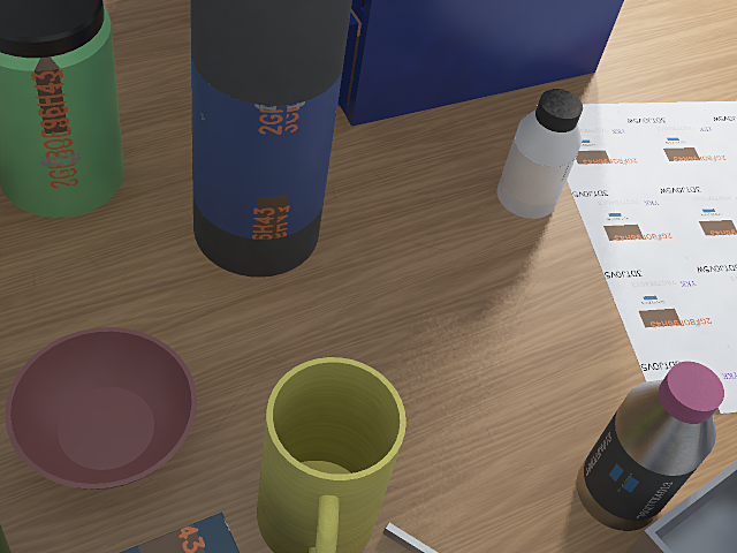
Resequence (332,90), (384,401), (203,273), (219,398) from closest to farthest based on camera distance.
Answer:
(384,401), (332,90), (219,398), (203,273)

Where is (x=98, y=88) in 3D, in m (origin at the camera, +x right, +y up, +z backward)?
(-0.166, 0.116, -0.604)

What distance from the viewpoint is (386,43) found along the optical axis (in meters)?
0.71

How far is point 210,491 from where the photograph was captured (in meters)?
0.56

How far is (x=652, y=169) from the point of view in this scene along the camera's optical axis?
0.78m

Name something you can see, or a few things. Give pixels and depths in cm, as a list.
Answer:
- bottle (541, 156): 68.3 cm
- bowl (100, 408): 58.4 cm

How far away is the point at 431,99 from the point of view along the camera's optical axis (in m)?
0.78

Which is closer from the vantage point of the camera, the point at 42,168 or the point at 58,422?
the point at 58,422

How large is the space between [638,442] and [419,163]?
308 millimetres

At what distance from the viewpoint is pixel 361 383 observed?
1.667 feet

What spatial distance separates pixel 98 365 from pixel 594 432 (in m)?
0.31

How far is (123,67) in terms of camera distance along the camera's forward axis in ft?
2.54

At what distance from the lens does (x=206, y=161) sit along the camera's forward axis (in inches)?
23.53

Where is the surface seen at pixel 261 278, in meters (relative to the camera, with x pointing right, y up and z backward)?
(-0.072, -0.001, -0.664)

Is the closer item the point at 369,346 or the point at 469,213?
the point at 369,346

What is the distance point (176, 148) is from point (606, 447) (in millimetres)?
379

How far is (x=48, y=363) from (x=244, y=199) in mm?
151

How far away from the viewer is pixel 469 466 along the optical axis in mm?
597
